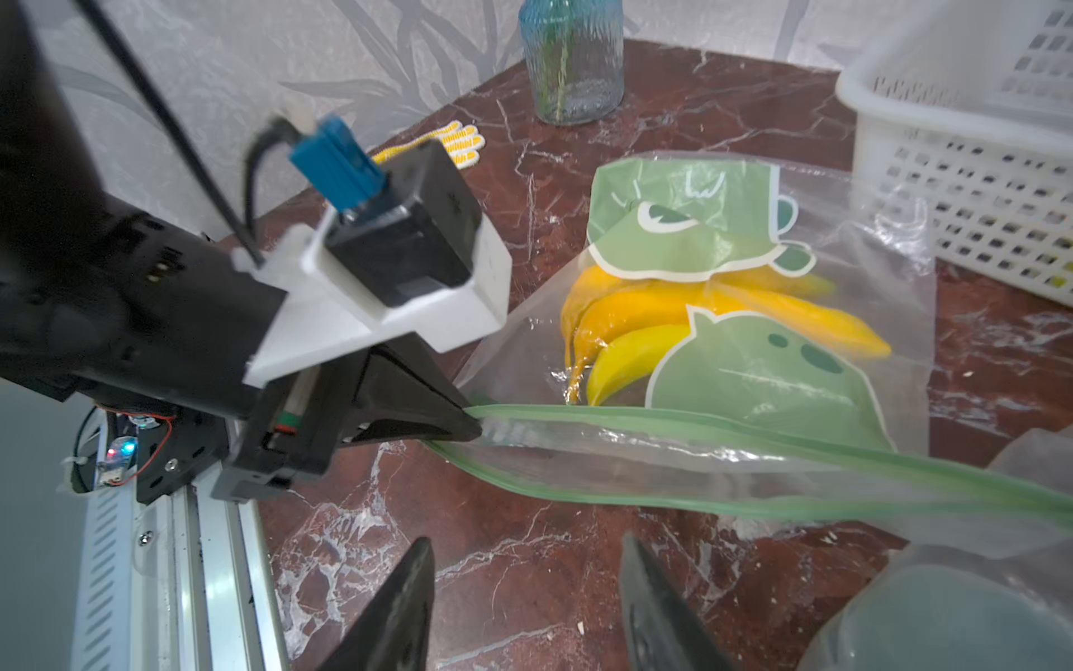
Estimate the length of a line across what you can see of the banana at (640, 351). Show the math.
Actual size ≈ 6.8 cm
Edges: (587, 384), (684, 325)
Size in the image = √((684 - 587)² + (384 - 325)²) = 114 px
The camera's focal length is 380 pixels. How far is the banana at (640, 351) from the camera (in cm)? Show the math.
Distance = focal length · actual size / size in the image = 380 · 6.8 / 114 = 22.7 cm
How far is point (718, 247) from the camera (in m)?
0.229
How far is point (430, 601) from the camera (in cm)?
9.1
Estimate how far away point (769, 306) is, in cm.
21.1
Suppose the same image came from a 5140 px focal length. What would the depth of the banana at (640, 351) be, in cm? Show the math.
Distance = focal length · actual size / size in the image = 5140 · 6.8 / 114 = 306.6 cm
